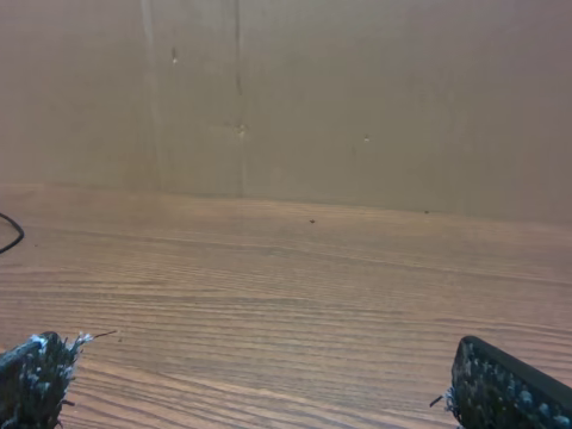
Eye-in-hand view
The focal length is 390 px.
Tell me how far into the scene the cardboard wall @ (x=367, y=97) sits, measured from the camera. Answer in cm. Number only.
55.8

The point at (x=271, y=95) and the point at (x=168, y=184): how much farther off is the second one in cm? Number only.
8.8

Give the depth of the point at (x=199, y=123) relative to the camera. Answer in cm. Number only.
61.0

Is the point at (x=70, y=18) more than 32 cm from where the picture was taken? Return a boolean.
true

Along the viewing direction, how far away is the point at (x=118, y=283) in cm? Number only.
42.9

From this vantage point, how far off is the point at (x=156, y=219) in cm? Number only.
57.2

Is the point at (x=497, y=310) at less than 20 cm from the camera? Return a boolean.
false

